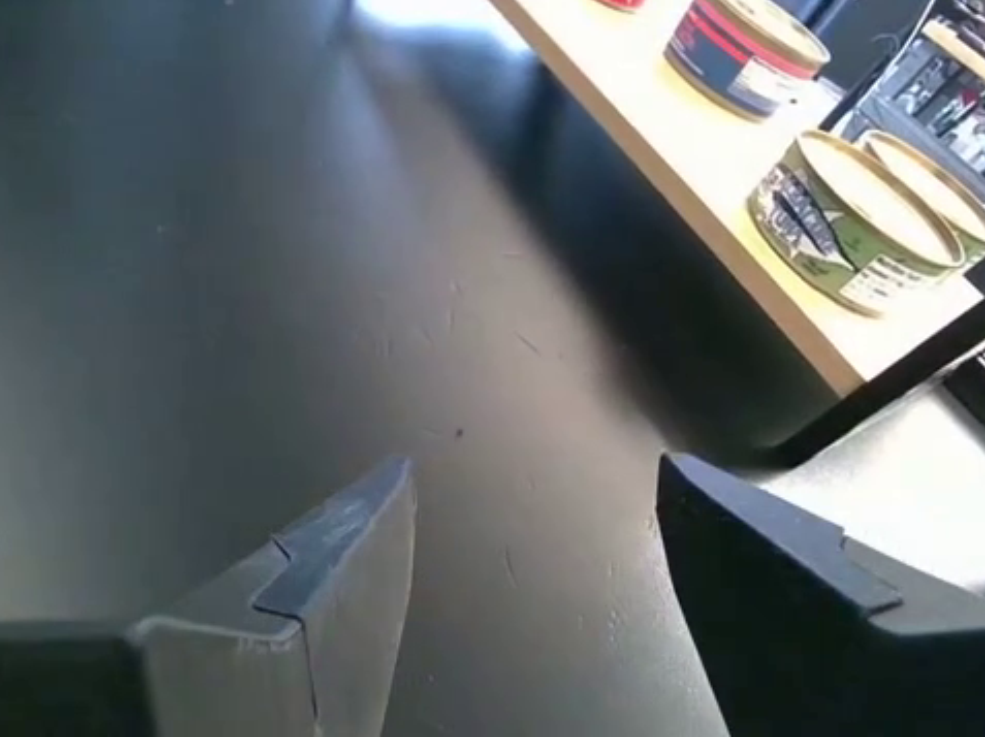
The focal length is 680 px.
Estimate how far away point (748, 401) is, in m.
0.285
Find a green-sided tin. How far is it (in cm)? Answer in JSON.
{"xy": [858, 234], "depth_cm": 25.7}
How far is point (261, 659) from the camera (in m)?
0.049
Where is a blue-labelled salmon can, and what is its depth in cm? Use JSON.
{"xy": [744, 52], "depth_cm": 35.4}
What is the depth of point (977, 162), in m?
2.832
